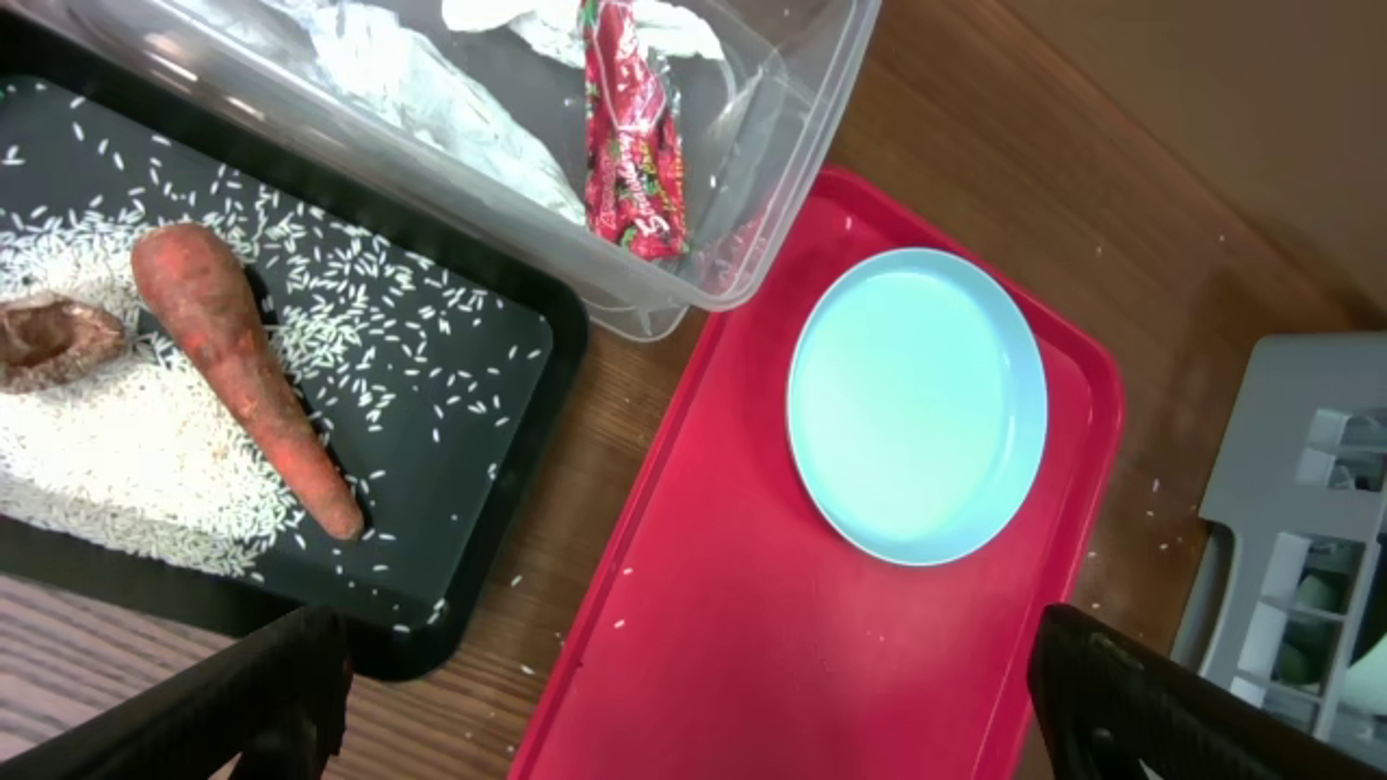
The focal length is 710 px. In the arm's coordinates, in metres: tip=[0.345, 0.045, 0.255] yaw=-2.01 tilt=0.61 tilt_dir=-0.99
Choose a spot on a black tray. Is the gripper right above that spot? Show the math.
Black tray: at (445, 510)
Going straight down, the gripper lands at: (508, 490)
Offset right in the picture ≈ -0.028 m
Offset up in the picture ≈ -0.010 m
Picture right, in the arm's axes = (cos(yaw), sin(yaw)) = (cos(-2.01), sin(-2.01)) = (-0.425, -0.905)
Picture up, in the arm's axes = (-sin(yaw), cos(yaw)) = (0.905, -0.425)
Move = offset right × picture right + offset up × picture up = -0.028 × (-0.425, -0.905) + (-0.010) × (0.905, -0.425) = (0.003, 0.030) m
Target = tip + move = (0.345, 0.045) + (0.003, 0.030) = (0.348, 0.075) m
Distance to move = √(0.003² + 0.030²) = 0.030 m
Lined up (within 0.02 m)? 0.030 ≥ 0.02, so no
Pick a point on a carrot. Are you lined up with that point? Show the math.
Carrot: at (189, 278)
Going straight down, the gripper lands at: (508, 490)
Offset right in the picture ≈ -0.126 m
Offset up in the picture ≈ 0.087 m
Picture right, in the arm's axes = (cos(yaw), sin(yaw)) = (cos(-2.01), sin(-2.01)) = (-0.425, -0.905)
Picture up, in the arm's axes = (-sin(yaw), cos(yaw)) = (0.905, -0.425)
Move = offset right × picture right + offset up × picture up = -0.126 × (-0.425, -0.905) + 0.087 × (0.905, -0.425) = (0.132, 0.077) m
Target = tip + move = (0.345, 0.045) + (0.132, 0.077) = (0.477, 0.122) m
Distance to move = √(0.132² + 0.077²) = 0.153 m
Lined up (within 0.02 m)? 0.153 ≥ 0.02, so no
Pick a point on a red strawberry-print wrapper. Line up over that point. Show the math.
Red strawberry-print wrapper: at (633, 196)
Going straight down, the gripper lands at: (508, 490)
Offset right in the picture ≈ 0.058 m
Offset up in the picture ≈ 0.148 m
Picture right, in the arm's axes = (cos(yaw), sin(yaw)) = (cos(-2.01), sin(-2.01)) = (-0.425, -0.905)
Picture up, in the arm's axes = (-sin(yaw), cos(yaw)) = (0.905, -0.425)
Move = offset right × picture right + offset up × picture up = 0.058 × (-0.425, -0.905) + 0.148 × (0.905, -0.425) = (0.109, -0.115) m
Target = tip + move = (0.345, 0.045) + (0.109, -0.115) = (0.454, -0.070) m
Distance to move = √(0.109² + (-0.115)²) = 0.158 m
Lined up already (within 0.02 m)? 0.158 ≥ 0.02, so no
